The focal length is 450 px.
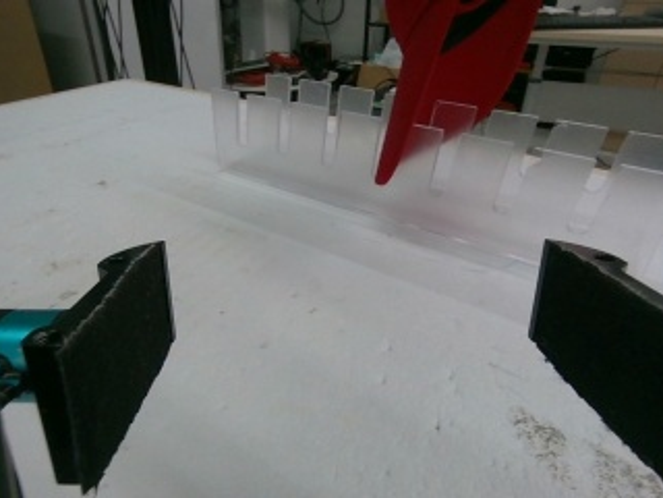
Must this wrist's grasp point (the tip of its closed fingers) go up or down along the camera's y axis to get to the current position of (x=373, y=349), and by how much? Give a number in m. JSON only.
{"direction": "down", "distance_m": 0.038}

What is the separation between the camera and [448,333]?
213 mm

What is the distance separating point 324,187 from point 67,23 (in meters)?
2.11

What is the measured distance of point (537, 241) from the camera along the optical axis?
254 millimetres

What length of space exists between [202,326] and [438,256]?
0.457ft

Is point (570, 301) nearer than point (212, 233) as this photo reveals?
Yes

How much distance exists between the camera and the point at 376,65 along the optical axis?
2.70 metres

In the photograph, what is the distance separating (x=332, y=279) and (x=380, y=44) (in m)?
3.46

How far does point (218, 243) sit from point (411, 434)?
0.526ft

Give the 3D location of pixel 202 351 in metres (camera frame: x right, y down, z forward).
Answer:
(-0.057, 0.045, 0.196)

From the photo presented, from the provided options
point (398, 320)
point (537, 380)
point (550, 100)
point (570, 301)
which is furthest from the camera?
point (550, 100)

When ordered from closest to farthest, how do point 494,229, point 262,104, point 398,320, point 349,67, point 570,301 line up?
point 570,301
point 398,320
point 494,229
point 262,104
point 349,67

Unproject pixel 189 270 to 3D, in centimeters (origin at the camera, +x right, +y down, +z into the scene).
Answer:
(-7.9, 1.2, 24.7)

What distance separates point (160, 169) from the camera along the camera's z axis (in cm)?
37.0

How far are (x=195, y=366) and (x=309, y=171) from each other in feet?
0.56

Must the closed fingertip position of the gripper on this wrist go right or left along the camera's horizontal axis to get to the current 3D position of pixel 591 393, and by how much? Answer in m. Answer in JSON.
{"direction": "right", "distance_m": 0.047}

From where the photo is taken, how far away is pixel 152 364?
0.09 metres

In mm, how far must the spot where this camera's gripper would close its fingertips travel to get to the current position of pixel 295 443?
81

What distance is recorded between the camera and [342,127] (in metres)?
0.29

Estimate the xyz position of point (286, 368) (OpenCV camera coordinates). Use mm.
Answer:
(-19, 50, 190)

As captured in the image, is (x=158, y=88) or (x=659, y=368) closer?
(x=659, y=368)

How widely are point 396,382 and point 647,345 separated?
12.1 centimetres

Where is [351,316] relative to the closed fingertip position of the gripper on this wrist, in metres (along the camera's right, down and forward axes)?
(0.007, 0.026, 0.107)

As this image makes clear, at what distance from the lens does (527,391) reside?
18.5 cm

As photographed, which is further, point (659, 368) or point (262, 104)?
point (262, 104)

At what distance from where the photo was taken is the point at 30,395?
0.06 m

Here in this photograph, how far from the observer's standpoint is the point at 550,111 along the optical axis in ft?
5.92
